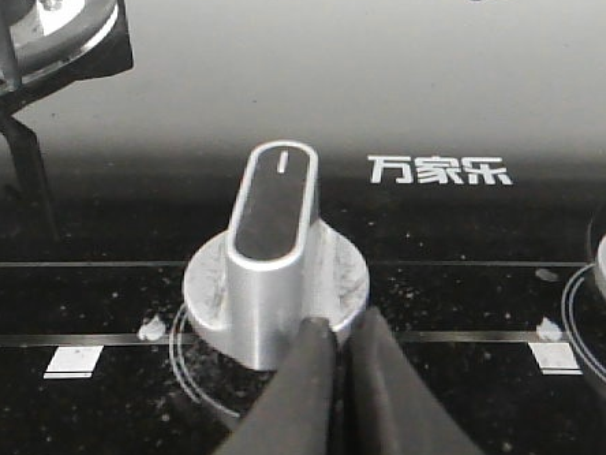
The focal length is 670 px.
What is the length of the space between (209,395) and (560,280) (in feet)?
0.33

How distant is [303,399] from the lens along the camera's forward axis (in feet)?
0.28

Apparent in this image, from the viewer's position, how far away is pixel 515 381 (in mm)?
163

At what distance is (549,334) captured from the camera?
17.4cm

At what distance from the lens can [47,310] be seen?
0.18 m

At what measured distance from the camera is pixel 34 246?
20.3 centimetres

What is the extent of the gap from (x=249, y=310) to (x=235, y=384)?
3.3 centimetres

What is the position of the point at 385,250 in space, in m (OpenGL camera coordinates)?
(0.025, -0.007, -0.199)

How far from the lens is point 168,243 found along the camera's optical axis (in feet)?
0.67

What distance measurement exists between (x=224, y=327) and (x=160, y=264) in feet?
0.19

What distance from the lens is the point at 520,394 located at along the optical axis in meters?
0.16

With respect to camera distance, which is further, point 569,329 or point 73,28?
point 73,28

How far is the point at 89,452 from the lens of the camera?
0.15m

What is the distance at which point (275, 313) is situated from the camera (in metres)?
0.14

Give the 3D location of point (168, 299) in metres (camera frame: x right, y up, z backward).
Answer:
(-0.036, -0.019, -0.186)

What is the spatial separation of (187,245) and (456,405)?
90 mm

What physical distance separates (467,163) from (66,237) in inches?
5.30

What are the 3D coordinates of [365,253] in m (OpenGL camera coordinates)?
(0.018, -0.008, -0.199)

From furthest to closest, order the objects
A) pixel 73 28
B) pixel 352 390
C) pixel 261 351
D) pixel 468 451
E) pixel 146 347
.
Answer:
pixel 73 28
pixel 146 347
pixel 261 351
pixel 352 390
pixel 468 451

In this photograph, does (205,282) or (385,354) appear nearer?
(385,354)

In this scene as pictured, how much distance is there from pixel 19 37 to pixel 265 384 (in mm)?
214

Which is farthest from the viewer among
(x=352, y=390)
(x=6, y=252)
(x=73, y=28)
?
(x=73, y=28)

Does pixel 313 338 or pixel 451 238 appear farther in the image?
pixel 451 238
